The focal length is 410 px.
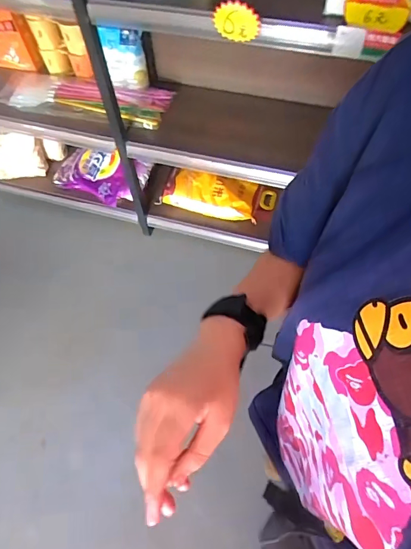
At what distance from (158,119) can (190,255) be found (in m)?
0.52

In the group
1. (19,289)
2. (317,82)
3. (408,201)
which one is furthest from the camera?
(19,289)

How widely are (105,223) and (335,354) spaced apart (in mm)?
1380

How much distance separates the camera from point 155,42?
3.602 ft

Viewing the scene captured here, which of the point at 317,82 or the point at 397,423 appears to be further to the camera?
the point at 317,82

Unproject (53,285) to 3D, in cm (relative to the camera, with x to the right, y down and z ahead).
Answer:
(-55.4, 3.8, 148.6)

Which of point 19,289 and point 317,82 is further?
point 19,289

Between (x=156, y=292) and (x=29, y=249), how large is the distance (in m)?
0.49

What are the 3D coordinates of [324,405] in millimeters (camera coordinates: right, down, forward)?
(86, 94, 300)

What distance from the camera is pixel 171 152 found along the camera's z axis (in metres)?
1.23

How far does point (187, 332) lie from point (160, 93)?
2.779ft

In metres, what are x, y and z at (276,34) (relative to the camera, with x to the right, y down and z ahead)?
(0.143, -0.484, 0.805)

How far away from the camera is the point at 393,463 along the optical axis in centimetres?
23.7

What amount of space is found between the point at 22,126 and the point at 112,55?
37.7 centimetres

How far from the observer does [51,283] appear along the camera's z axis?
1486 millimetres

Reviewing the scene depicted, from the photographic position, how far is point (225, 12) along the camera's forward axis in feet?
2.58

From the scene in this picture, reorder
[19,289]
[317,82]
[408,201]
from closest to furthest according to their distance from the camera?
[408,201] → [317,82] → [19,289]

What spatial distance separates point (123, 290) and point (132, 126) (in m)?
0.61

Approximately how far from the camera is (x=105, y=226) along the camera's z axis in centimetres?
155.5

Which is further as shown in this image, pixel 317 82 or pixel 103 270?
pixel 103 270

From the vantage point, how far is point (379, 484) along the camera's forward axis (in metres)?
0.25

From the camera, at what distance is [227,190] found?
1486mm

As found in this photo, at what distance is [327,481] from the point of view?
31.2 centimetres
